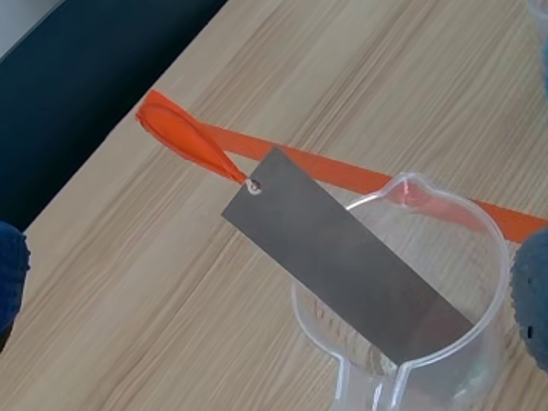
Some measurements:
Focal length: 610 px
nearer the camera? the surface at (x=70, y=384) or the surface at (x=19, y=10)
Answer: In this photo, of the surface at (x=70, y=384) and the surface at (x=19, y=10), the one closer to the camera is the surface at (x=70, y=384).
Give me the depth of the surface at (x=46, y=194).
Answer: The surface at (x=46, y=194) appears at a camera distance of 60.8 centimeters.
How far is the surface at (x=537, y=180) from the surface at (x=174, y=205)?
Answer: distance from the surface at (x=537, y=180) to the surface at (x=174, y=205) is roughly 26.1 centimeters
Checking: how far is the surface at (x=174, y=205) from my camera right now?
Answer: From the viewpoint of this photo, the surface at (x=174, y=205) is 48.6 centimeters away.
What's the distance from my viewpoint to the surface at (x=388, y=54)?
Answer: From the viewpoint of this photo, the surface at (x=388, y=54) is 50.0 centimeters away.
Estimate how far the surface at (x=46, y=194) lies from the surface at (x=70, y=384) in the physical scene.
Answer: The real-world distance between the surface at (x=70, y=384) and the surface at (x=46, y=194) is approximately 25.9 centimeters.
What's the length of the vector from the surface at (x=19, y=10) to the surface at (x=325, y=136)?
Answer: The actual distance between the surface at (x=19, y=10) and the surface at (x=325, y=136) is close to 144.8 centimeters.
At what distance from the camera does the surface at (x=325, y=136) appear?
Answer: From where the picture was taken, the surface at (x=325, y=136) is about 46.9 centimeters away.
